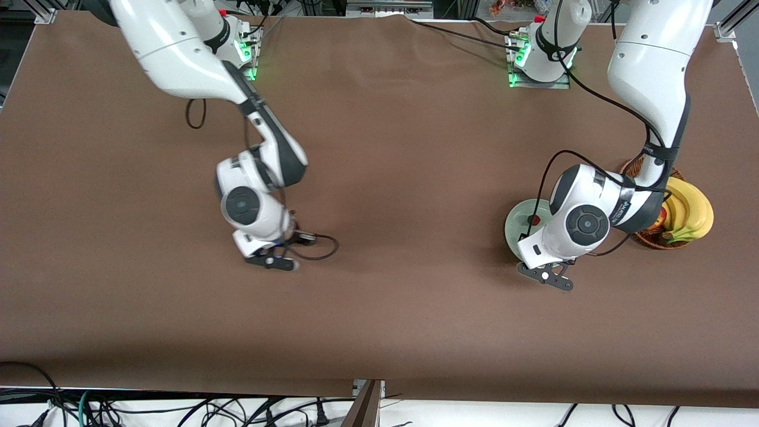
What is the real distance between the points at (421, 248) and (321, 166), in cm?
38.6
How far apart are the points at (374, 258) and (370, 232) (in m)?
0.07
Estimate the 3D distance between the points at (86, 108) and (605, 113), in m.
1.64
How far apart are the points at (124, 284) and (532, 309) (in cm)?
109.7
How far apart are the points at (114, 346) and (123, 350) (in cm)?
2.7
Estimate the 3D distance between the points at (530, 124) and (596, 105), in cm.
22.7
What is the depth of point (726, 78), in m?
1.26
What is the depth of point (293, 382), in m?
0.96
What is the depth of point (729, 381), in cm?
97.3
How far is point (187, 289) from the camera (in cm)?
104.1
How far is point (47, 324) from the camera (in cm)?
101.2
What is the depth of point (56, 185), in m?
1.14
